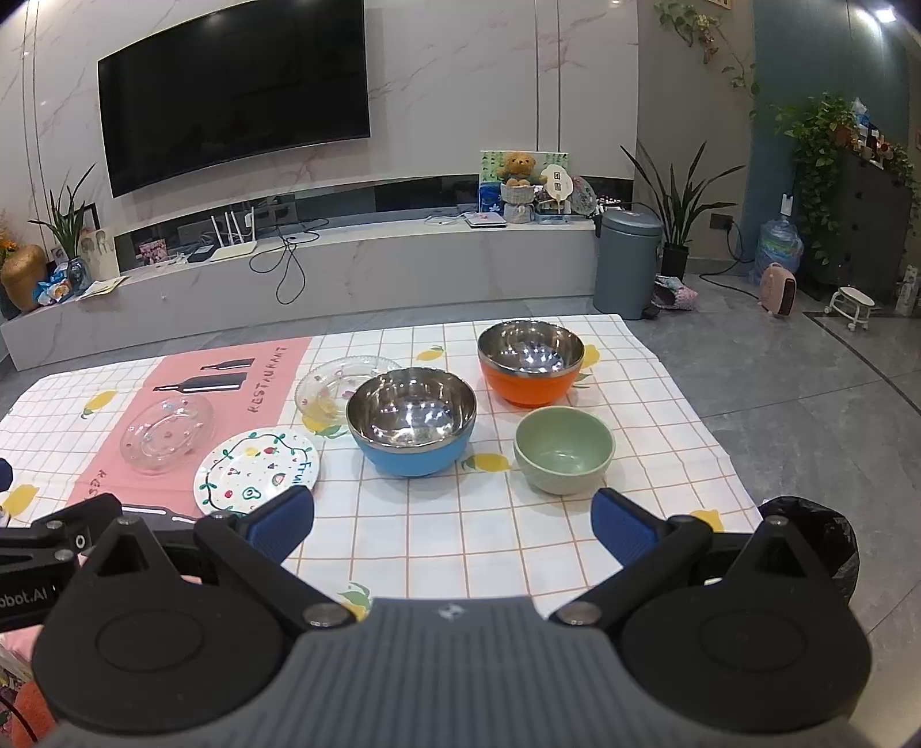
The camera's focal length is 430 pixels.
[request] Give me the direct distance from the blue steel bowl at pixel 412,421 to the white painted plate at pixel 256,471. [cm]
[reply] around 18.4 cm
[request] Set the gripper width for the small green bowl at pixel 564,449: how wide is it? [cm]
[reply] around 9.9 cm
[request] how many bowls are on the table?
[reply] There are three bowls on the table.
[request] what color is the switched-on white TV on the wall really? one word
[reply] Black
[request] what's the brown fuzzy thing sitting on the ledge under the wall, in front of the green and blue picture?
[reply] It's a teddy bear.
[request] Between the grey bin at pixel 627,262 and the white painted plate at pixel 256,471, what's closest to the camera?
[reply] the white painted plate
